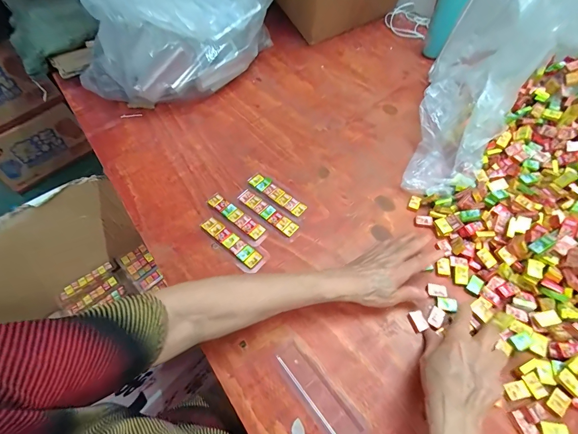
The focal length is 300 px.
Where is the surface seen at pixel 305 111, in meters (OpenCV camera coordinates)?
(0.036, -0.230, 0.657)

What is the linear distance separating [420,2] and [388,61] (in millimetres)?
266

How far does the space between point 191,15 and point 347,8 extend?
1.282ft

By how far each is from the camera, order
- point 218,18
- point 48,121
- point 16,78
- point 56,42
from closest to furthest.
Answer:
point 218,18, point 56,42, point 16,78, point 48,121

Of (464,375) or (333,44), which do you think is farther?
(333,44)

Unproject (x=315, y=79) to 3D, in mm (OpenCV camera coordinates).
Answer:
(65, -331, 723)

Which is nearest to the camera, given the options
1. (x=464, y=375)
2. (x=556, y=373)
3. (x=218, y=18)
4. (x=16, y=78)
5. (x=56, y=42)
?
(x=464, y=375)

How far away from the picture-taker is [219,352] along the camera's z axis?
15.59 inches

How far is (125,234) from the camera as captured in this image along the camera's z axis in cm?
80.6

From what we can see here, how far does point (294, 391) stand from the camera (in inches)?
14.42

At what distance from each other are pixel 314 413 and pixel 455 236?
31.9cm

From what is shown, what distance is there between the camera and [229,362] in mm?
389

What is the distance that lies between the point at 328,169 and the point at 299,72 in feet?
1.083

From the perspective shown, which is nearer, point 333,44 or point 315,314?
point 315,314

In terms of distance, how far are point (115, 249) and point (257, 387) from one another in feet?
2.087

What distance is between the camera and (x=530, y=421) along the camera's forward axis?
328 mm

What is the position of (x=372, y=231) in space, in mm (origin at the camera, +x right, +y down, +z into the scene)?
(135, 23, 484)

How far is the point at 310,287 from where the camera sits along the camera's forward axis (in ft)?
1.203

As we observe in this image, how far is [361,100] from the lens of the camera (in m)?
0.673

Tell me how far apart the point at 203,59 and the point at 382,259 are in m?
0.544

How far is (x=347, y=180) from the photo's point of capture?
547mm

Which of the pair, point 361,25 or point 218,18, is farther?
point 361,25

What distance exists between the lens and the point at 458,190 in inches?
19.40
